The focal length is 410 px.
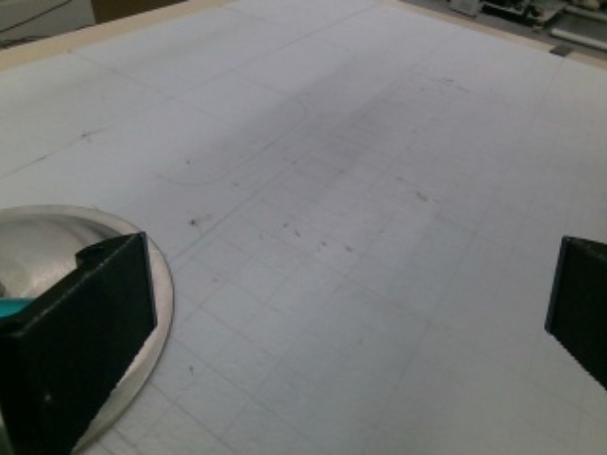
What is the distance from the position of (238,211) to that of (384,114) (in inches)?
6.98

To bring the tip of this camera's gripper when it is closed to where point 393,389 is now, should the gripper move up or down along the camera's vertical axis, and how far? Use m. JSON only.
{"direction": "down", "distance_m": 0.062}

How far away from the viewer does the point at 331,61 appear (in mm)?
428

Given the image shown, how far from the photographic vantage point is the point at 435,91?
40.2 centimetres

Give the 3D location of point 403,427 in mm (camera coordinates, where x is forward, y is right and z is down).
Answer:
(165, 40, 81)

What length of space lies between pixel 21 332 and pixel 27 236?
19.0 centimetres

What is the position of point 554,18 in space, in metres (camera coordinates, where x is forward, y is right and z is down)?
(2.393, 1.485, -1.240)

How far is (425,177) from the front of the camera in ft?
0.967

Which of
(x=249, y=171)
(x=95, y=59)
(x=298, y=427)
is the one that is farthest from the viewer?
(x=95, y=59)

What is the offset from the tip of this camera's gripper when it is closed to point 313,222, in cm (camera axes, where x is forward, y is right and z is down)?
(13.4, -0.5, -1.0)

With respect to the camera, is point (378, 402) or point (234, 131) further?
point (234, 131)

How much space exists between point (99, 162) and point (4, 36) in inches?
66.63

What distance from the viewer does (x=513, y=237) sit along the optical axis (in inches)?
10.07

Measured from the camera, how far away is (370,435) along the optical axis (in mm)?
161

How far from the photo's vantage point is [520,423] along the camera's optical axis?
0.171 meters

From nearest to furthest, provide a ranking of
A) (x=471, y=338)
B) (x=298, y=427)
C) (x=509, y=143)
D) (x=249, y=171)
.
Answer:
1. (x=298, y=427)
2. (x=471, y=338)
3. (x=249, y=171)
4. (x=509, y=143)

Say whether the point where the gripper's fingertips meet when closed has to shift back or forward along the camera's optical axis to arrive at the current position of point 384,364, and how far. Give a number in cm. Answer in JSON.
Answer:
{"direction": "forward", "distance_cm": 7.1}

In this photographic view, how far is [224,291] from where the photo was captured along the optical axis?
8.06 inches

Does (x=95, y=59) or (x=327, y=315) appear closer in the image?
(x=327, y=315)

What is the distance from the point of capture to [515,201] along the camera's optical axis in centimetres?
28.5

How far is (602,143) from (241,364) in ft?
1.225

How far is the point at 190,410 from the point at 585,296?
143 mm

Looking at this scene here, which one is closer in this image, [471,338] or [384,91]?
[471,338]

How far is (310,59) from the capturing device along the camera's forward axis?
0.425m

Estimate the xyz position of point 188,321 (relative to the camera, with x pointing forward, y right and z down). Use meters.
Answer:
(0.190, -0.053, 0.043)

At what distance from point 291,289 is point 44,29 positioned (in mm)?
1845

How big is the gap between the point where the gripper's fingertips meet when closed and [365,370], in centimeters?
8.9
